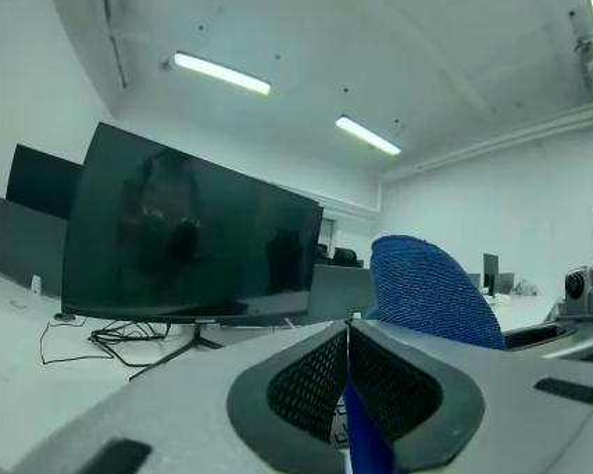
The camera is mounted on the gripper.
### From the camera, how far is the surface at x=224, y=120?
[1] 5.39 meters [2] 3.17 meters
2

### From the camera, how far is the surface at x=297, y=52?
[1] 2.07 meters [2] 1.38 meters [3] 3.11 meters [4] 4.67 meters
1

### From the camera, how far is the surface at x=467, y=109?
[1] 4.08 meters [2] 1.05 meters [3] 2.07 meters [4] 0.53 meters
3

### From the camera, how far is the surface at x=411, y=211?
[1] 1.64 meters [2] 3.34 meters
2

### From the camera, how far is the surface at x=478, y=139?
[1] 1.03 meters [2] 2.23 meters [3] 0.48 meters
2

